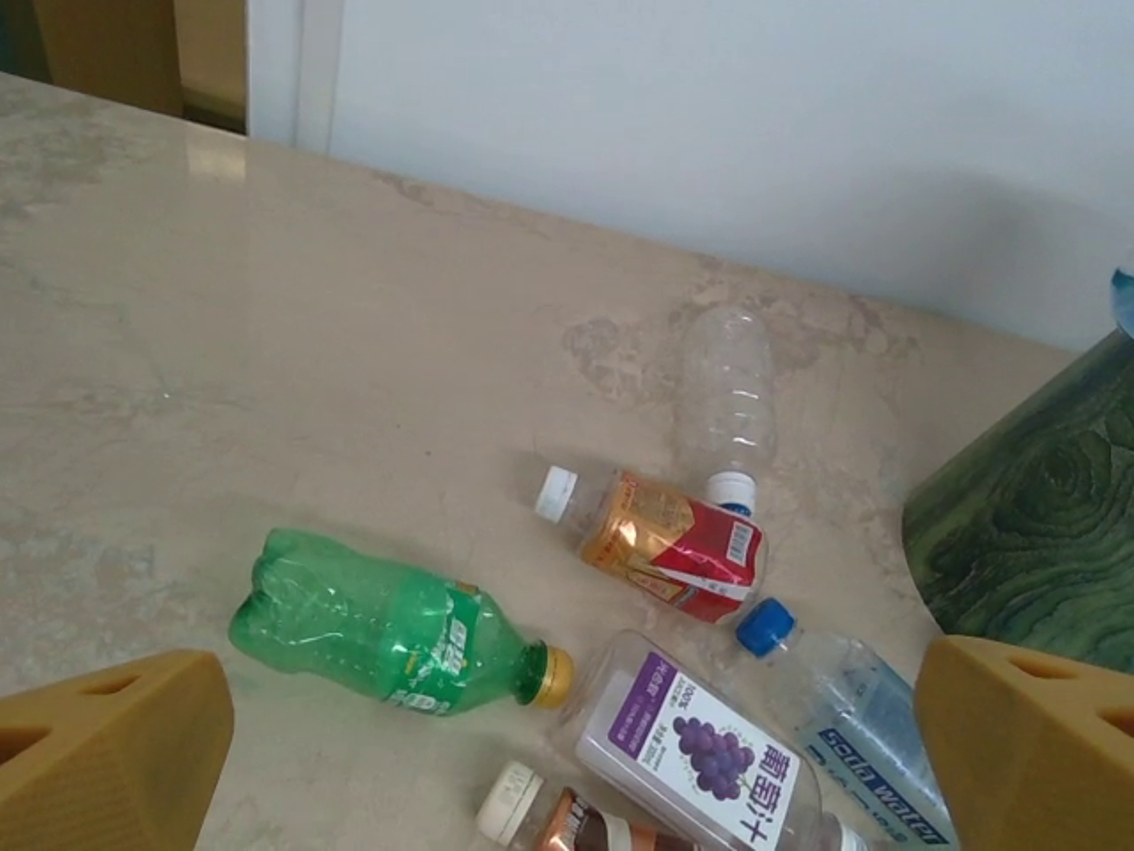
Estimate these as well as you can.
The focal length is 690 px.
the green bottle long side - 0.156 m.
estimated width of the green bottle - 0.057 m.
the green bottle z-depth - 0.299 m.
